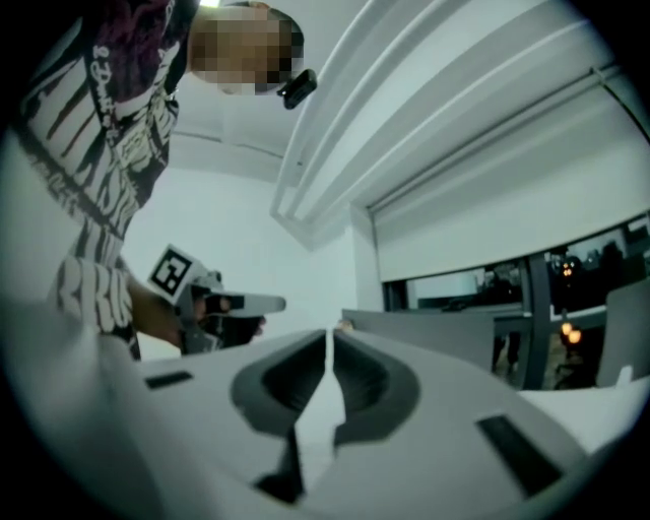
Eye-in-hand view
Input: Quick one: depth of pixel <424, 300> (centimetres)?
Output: That's 96.8 centimeters.
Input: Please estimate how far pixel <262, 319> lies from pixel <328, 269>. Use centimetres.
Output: Just about 117.2 centimeters.
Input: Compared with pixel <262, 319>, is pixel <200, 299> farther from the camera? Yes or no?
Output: No.
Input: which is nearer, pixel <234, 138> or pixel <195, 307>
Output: Pixel <195, 307>, by the look of it.
